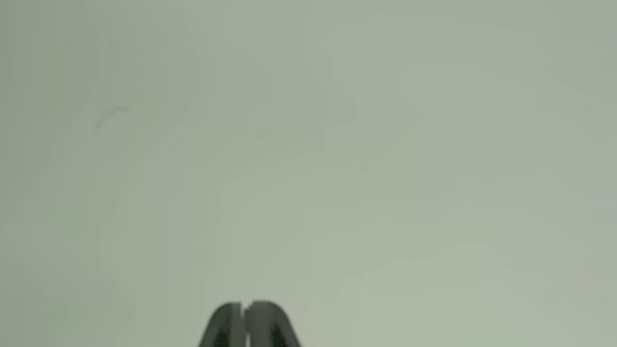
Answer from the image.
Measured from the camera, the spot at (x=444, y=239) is 63.8 cm away.
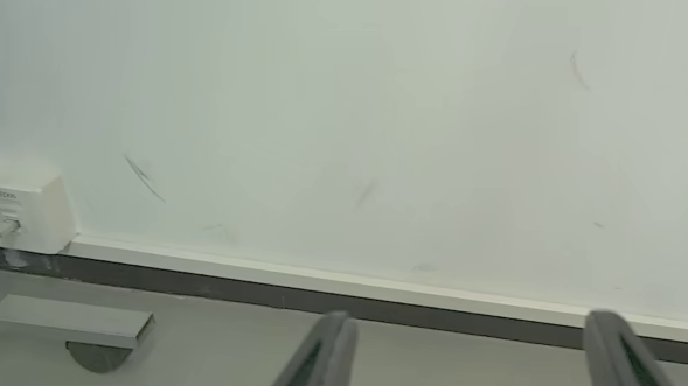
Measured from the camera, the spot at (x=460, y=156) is 64.7 cm away.
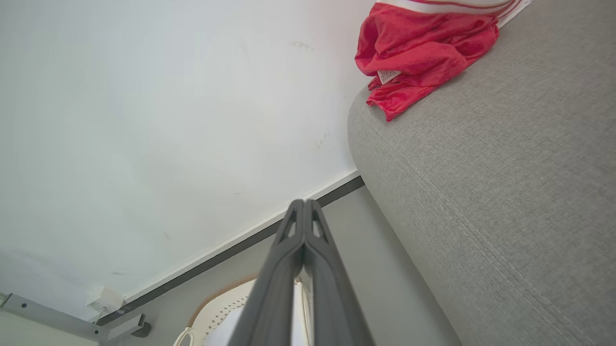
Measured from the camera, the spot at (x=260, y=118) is 57.6 cm away.
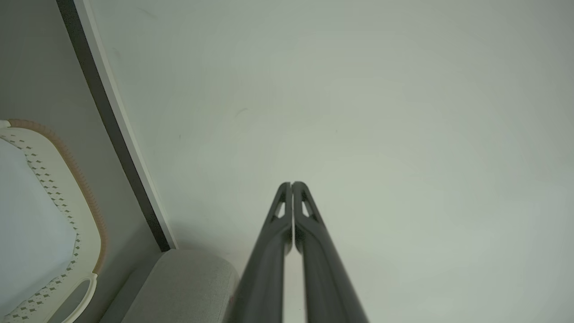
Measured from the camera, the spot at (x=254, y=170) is 64.5 cm away.
